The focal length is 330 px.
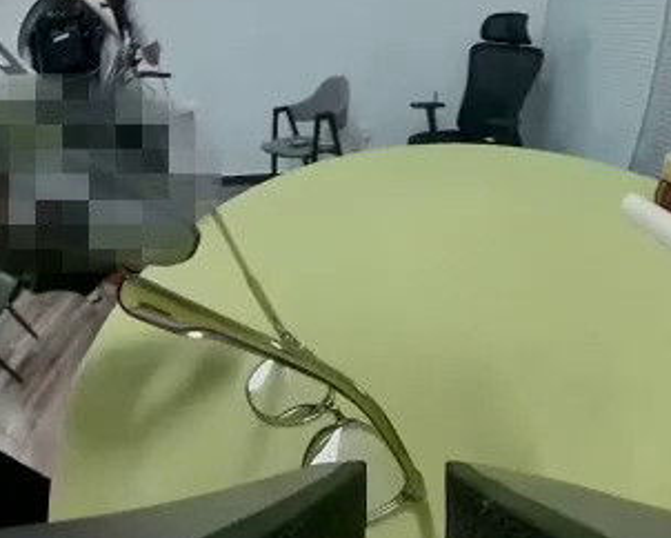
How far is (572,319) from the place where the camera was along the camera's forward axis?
229 millimetres

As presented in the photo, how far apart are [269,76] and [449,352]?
2571mm

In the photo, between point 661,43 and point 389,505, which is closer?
point 389,505

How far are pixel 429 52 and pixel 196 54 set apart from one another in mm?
1661

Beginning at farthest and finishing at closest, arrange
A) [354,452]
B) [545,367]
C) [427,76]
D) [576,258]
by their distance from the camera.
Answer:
1. [427,76]
2. [576,258]
3. [545,367]
4. [354,452]

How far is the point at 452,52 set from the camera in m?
1.92

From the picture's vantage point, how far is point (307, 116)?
209.2cm

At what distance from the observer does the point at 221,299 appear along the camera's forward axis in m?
0.30

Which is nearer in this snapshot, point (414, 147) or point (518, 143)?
point (414, 147)

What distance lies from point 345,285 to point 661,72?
4.224 feet

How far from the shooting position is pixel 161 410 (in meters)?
0.21

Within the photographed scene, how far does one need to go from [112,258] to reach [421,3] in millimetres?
2438

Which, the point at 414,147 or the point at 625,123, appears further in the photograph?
the point at 625,123

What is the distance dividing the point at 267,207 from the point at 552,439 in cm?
42.4

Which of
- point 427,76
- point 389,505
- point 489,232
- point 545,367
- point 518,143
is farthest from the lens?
point 427,76

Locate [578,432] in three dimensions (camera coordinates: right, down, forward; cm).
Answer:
(14.2, 9.9, 15.3)

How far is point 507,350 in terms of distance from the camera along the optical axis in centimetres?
21.4

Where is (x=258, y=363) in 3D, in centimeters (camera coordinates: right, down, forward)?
(-5.5, 6.6, 23.4)

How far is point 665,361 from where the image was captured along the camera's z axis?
17.6cm

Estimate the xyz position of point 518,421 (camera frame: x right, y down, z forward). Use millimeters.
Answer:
(107, 92, 168)

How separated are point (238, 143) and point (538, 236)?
8.648ft

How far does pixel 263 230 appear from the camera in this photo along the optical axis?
16.14 inches

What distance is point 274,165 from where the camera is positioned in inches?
89.53
